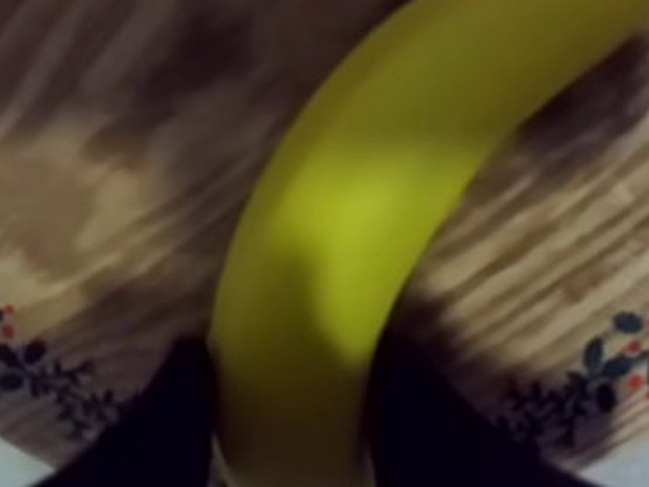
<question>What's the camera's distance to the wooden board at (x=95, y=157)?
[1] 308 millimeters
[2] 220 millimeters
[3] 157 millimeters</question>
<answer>3</answer>
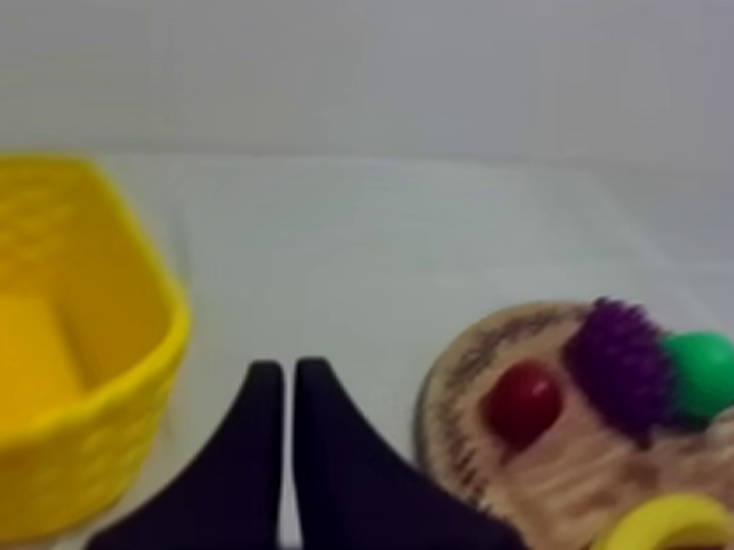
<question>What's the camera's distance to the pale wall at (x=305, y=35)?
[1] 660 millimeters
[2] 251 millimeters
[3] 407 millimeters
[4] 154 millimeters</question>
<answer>1</answer>
